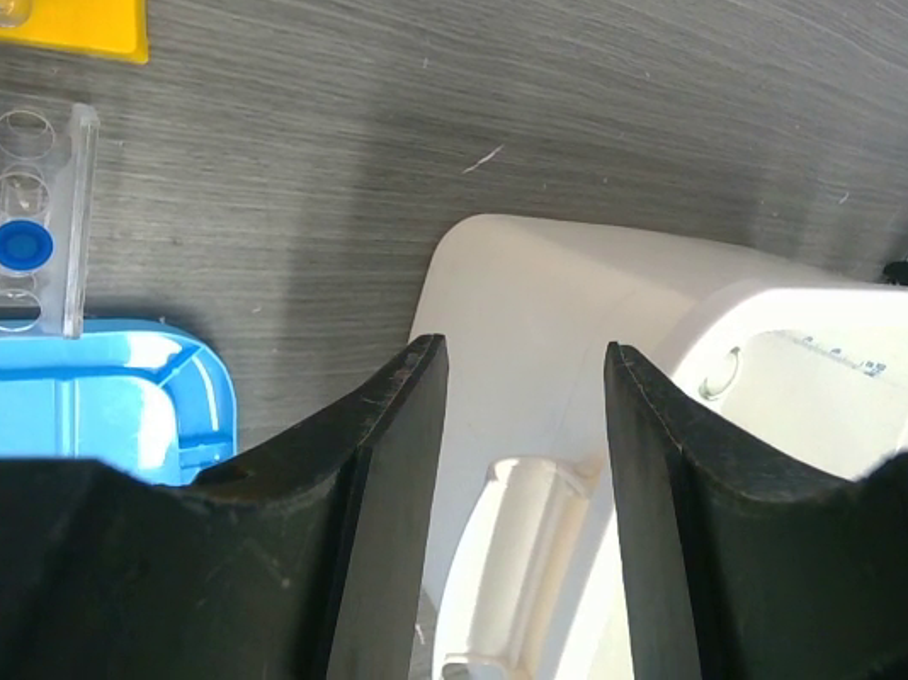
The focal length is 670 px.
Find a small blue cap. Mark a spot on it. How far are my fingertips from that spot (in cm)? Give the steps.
Where the fingertips would meet: at (522, 350), depth ≈ 14.9 cm
Small blue cap: at (19, 242), depth ≈ 20.9 cm
Ahead = object depth - fingertip depth = 20.9 - 14.9 = 6.0 cm
Right of the fingertips ≈ -16.0 cm
Down from the fingertips ≈ -2.7 cm
Distance = √(ahead² + right² + down²) = √(6.0² + (-16.0)² + (-2.7)²) = 17.3 cm
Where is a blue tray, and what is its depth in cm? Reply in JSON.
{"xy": [133, 395], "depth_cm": 26.5}
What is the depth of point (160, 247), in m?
0.26
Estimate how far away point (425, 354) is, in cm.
12.8
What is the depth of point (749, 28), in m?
0.41
